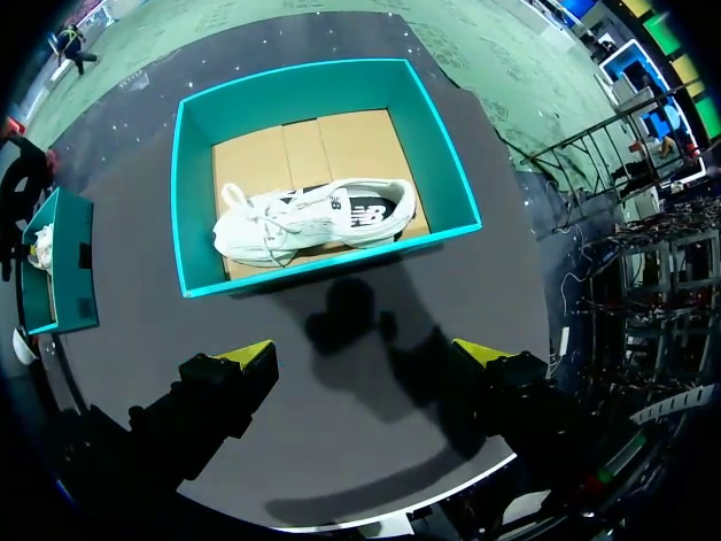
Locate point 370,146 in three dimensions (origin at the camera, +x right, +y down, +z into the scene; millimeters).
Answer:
(17, -224, 400)

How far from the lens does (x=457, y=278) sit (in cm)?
41.6

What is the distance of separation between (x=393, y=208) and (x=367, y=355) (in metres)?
0.236

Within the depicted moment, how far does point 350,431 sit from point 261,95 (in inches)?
23.04

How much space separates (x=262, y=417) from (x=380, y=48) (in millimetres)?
2239

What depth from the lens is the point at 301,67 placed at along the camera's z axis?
25.5 cm

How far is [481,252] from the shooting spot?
428 millimetres

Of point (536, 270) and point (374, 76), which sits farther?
point (536, 270)

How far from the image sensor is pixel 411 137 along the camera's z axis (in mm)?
361

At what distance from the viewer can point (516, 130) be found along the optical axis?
141.4cm

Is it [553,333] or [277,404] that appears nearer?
[277,404]

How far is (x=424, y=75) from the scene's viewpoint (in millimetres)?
1334

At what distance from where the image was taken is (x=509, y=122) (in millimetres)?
1411

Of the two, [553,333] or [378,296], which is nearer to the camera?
[378,296]

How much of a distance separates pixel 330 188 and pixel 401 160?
19.5 centimetres

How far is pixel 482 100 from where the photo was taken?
1389 millimetres

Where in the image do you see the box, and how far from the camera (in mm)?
(196, 200), 283 mm

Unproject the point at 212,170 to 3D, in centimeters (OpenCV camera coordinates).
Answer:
(-26.8, -17.7, 35.5)
